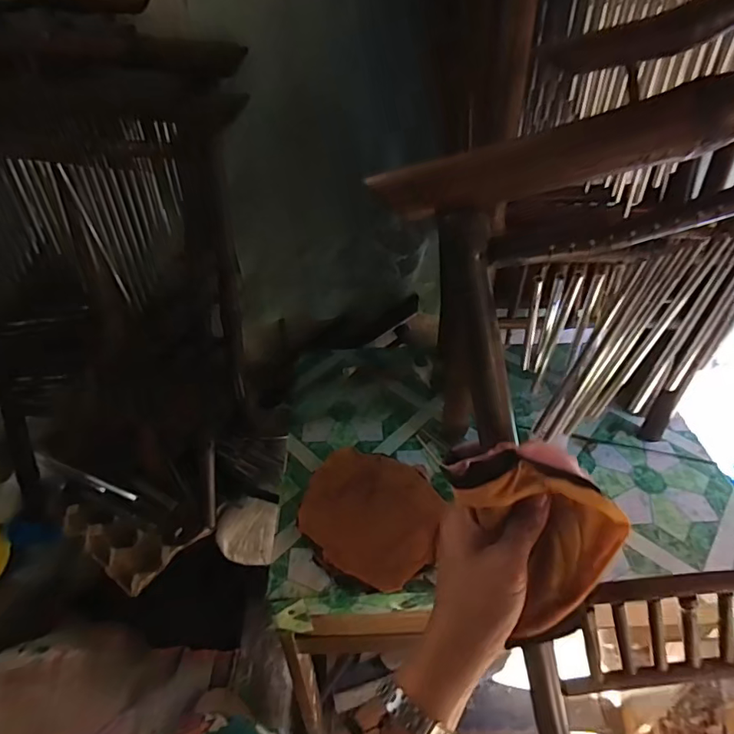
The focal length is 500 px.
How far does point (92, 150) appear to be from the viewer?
56.8 centimetres

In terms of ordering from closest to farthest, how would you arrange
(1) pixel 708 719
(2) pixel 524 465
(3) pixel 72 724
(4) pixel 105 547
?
(2) pixel 524 465, (4) pixel 105 547, (3) pixel 72 724, (1) pixel 708 719

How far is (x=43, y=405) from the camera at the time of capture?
2.198 feet

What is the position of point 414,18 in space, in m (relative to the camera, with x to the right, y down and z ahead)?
(0.054, -0.400, 0.572)

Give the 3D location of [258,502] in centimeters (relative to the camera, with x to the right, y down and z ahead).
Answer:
(-16.5, 20.6, 75.5)

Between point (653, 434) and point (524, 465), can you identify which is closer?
point (524, 465)

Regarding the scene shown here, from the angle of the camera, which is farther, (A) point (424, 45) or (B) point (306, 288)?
(B) point (306, 288)

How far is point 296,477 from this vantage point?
597mm

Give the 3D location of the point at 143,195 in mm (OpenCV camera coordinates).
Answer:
(-252, -194, 562)

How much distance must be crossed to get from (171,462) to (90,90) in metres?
0.465

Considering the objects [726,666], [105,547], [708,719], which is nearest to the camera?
[726,666]

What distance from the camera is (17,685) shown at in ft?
2.574

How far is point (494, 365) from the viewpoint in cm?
32.8

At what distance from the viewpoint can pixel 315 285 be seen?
0.801 meters

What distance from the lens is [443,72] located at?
1.896 feet

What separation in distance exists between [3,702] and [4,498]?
35.6 cm

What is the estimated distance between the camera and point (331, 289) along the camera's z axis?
2.638 feet

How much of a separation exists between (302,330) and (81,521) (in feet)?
1.390

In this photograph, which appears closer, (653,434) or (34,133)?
(34,133)

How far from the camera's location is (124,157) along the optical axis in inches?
20.98

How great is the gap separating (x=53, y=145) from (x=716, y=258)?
739mm

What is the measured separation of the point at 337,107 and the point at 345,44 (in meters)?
0.068

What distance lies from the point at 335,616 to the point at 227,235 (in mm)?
520
